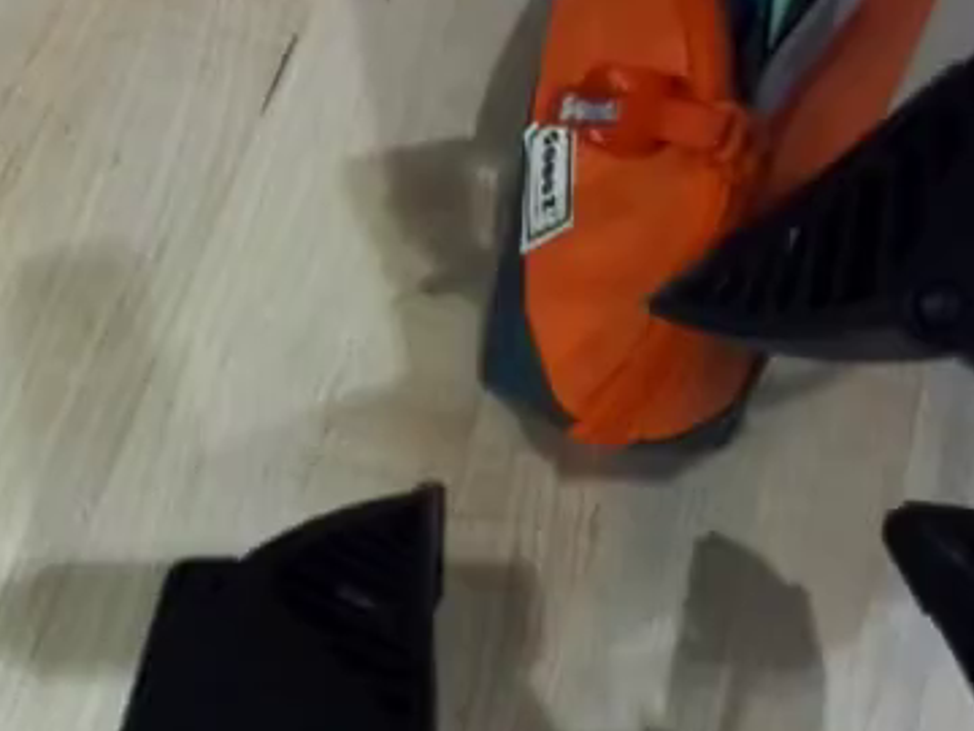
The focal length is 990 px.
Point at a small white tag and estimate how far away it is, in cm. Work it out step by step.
Position in the image: (547, 196)
Edges: (546, 240), (550, 126)
Size in pixels = √((550 − 546)² + (240 − 126)²) = 114 px
True size ≈ 3.2 cm
Distance = focal length × true size / size in pixels = 990 × 3.2 / 114 = 27.8 cm
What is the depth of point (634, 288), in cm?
23.5
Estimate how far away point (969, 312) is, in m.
0.135
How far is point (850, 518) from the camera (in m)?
0.306
